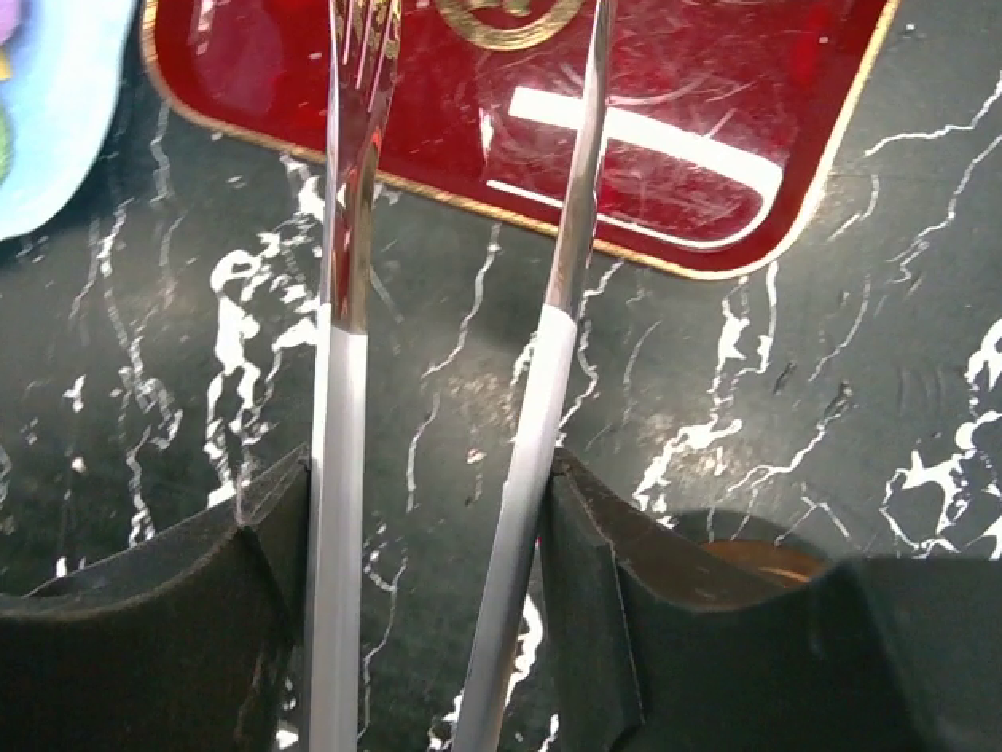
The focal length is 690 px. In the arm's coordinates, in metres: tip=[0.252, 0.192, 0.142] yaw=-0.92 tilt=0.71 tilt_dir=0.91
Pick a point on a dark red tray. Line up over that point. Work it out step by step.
Dark red tray: at (739, 61)
Going straight down, the gripper lands at: (510, 361)
Offset right in the picture ≈ 0.078 m
Offset up in the picture ≈ 0.105 m
Picture right, in the arm's axes = (cos(yaw), sin(yaw)) = (cos(-0.92), sin(-0.92)) = (0.606, -0.796)
Picture up, in the arm's axes = (-sin(yaw), cos(yaw)) = (0.796, 0.606)
Move = offset right * picture right + offset up * picture up = 0.078 * (0.606, -0.796) + 0.105 * (0.796, 0.606) = (0.131, 0.002) m
Goal = tip + move = (0.252, 0.192) + (0.131, 0.002) = (0.383, 0.194) m
Distance to move = sqrt(0.131^2 + 0.002^2) = 0.131 m
Lined up to begin with (within 0.02 m)? 0.131 >= 0.02, so no
